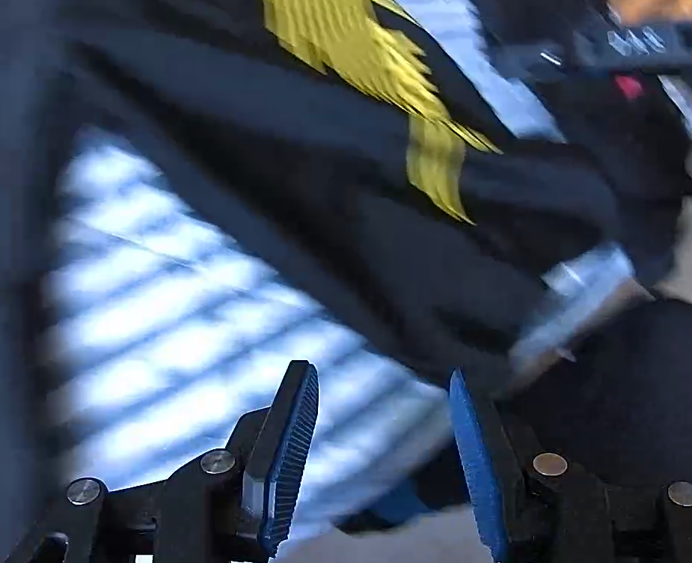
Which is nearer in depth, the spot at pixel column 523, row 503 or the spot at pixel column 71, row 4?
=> the spot at pixel column 523, row 503
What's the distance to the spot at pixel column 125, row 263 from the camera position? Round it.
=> approx. 0.19 metres
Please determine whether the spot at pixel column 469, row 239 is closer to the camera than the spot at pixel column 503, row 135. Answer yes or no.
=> yes
